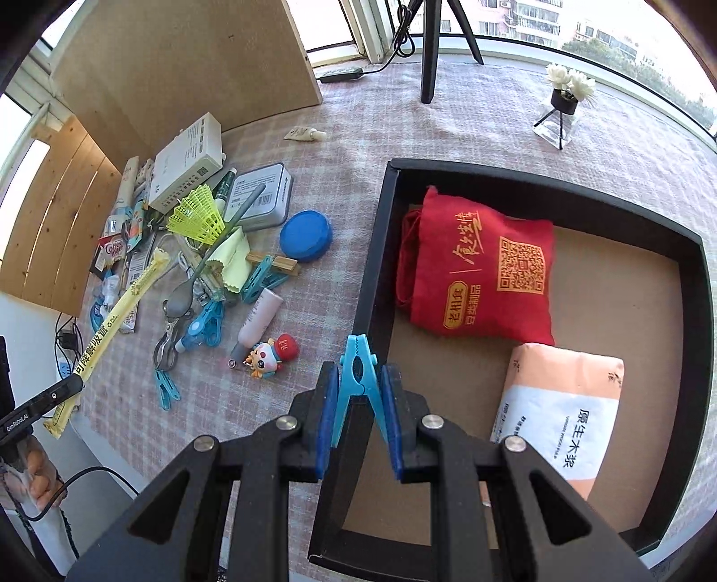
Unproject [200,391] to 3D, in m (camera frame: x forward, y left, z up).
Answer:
(0.243, 0.165, -0.097)

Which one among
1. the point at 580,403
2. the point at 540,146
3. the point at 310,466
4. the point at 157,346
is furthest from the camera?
the point at 157,346

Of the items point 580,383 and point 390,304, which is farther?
point 390,304

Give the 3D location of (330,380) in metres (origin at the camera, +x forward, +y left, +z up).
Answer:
(0.105, 0.011, -0.032)

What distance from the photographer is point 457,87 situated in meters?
0.264

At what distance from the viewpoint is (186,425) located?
239mm

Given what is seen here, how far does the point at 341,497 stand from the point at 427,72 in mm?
422

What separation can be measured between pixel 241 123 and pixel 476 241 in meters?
0.399

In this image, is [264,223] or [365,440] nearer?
[365,440]

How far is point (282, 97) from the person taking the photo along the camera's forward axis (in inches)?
11.83

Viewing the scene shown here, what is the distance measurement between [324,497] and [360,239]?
0.203m

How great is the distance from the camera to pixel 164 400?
24.7 cm

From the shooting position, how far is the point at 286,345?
0.216m

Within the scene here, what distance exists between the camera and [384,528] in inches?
6.63

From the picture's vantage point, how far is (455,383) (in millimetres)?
187

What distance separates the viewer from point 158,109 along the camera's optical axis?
29.4 cm

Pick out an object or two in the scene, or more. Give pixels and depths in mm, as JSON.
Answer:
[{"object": "black tray", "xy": [381, 250], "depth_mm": 182}, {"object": "red pouch", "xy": [479, 273], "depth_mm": 161}, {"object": "pink tissue pack", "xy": [564, 403], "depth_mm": 121}, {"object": "yellow shuttlecock", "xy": [199, 220], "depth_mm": 227}, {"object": "blue clothespin", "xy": [358, 371], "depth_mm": 116}]

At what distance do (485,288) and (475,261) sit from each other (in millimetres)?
19
